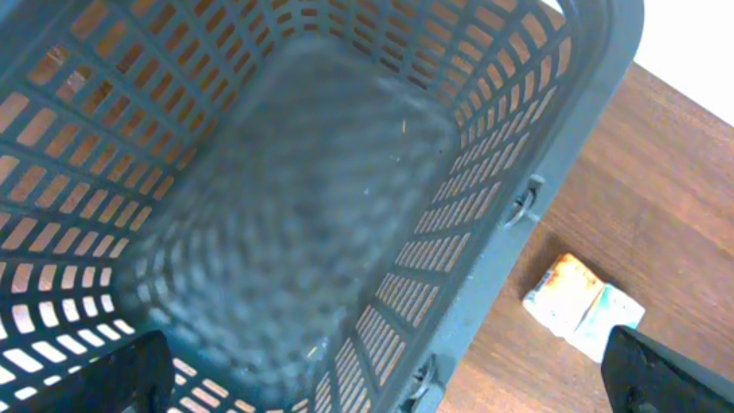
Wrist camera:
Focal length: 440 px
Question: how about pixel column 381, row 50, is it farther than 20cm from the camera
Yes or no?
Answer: Yes

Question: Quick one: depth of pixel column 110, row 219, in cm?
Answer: That's 40cm.

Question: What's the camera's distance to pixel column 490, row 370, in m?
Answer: Around 0.47m.

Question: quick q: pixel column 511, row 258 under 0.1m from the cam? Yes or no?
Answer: No

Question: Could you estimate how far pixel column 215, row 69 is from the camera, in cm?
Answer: 43cm.

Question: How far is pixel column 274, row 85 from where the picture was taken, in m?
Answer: It's about 0.49m away.

